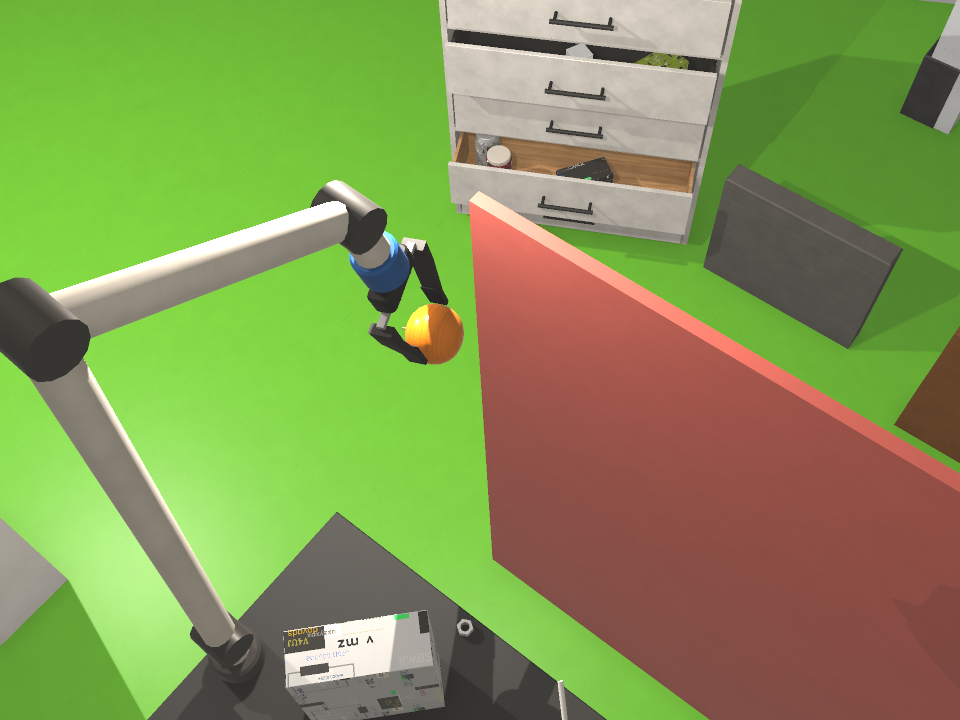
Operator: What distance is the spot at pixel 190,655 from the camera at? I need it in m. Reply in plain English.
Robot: It's about 2.3m away.
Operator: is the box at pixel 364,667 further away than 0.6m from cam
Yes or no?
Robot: yes
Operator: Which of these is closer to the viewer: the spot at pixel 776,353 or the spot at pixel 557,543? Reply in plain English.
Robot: The spot at pixel 557,543, it seems.
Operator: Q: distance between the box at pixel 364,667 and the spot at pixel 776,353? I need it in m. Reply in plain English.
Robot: About 1.8m apart.
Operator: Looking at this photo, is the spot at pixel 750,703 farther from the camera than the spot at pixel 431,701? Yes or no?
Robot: yes
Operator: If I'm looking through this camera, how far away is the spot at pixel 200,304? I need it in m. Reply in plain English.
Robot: Roughly 2.8m.
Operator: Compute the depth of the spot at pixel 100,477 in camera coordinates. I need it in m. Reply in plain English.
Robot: Roughly 0.9m from the viewpoint.
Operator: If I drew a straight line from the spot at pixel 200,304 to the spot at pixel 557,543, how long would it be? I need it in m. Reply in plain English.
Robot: Somewhere around 1.3m.
